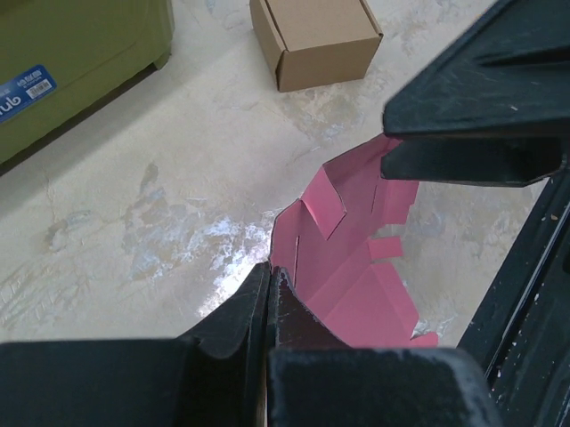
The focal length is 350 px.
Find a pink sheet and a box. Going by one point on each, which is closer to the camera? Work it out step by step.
Pink sheet: pixel (357, 295), depth ≈ 30.8 cm
Box: pixel (317, 42), depth ≈ 34.7 cm
Comparison: 30.8 < 34.7
Closer: pink sheet
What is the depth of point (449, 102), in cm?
11.1
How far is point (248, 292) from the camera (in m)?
0.109
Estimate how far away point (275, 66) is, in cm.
36.8
